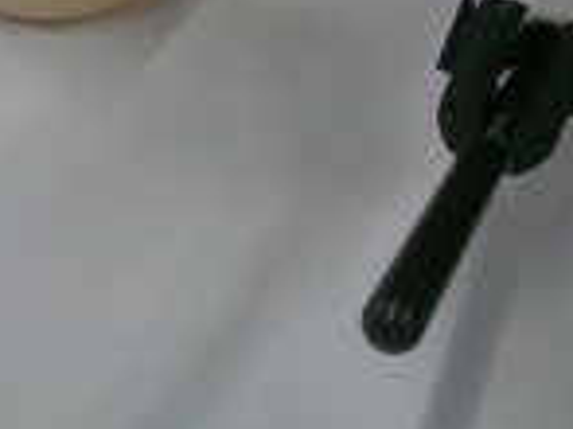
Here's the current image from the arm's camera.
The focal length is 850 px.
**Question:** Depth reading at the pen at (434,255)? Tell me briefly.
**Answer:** 170 millimeters, roughly.

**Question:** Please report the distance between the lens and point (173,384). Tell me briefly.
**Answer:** 229 millimeters, roughly.

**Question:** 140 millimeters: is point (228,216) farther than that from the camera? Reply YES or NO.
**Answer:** YES

